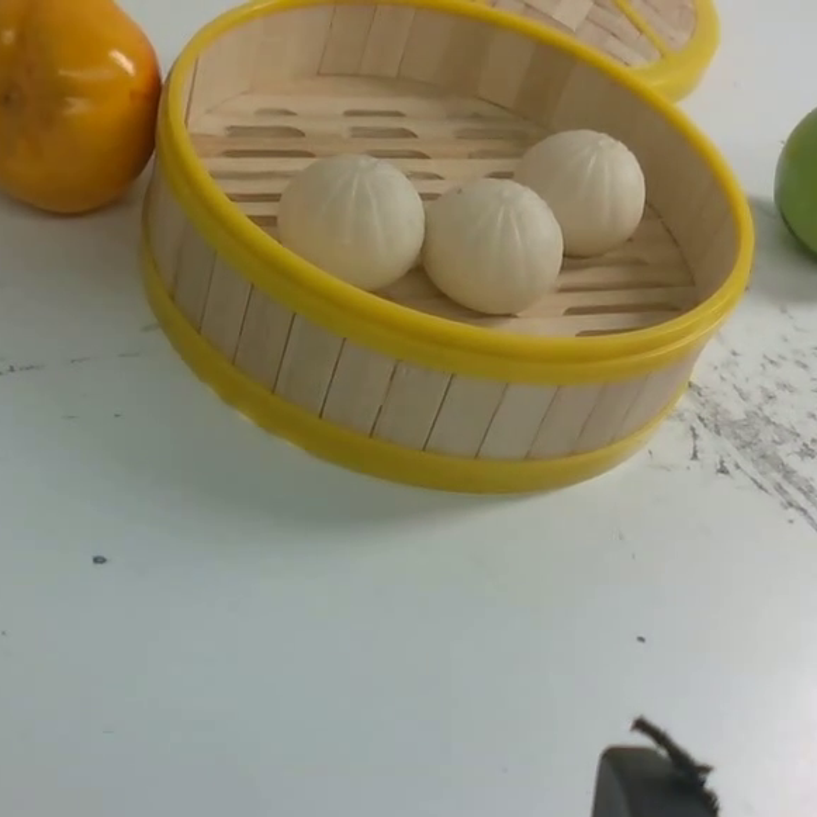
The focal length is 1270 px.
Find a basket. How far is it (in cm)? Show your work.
Location: (423, 345)
Endpoints: (155, 159), (717, 328)
Span in pixels = sqrt((717 - 155)^2 + (328 - 159)^2) = 587 px
True span: about 19.6 cm
Depth = focal length * true span / span in pixels = 1270 * 19.6 / 587 = 42.4 cm
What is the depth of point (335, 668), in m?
0.383
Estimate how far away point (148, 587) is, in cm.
38.6
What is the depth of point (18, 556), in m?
0.383
